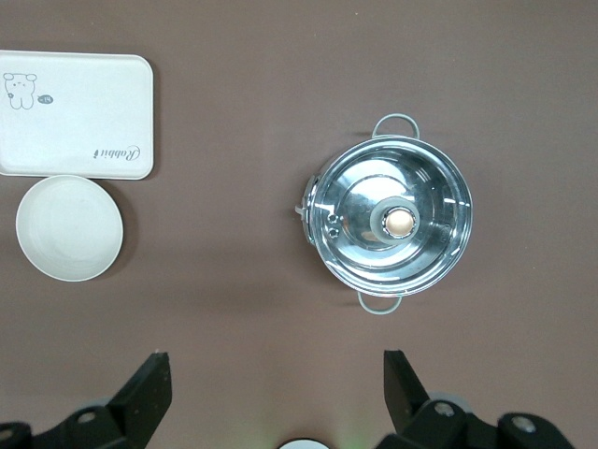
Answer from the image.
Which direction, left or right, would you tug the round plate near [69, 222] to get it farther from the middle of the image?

Left

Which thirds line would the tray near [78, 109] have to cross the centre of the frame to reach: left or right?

Right

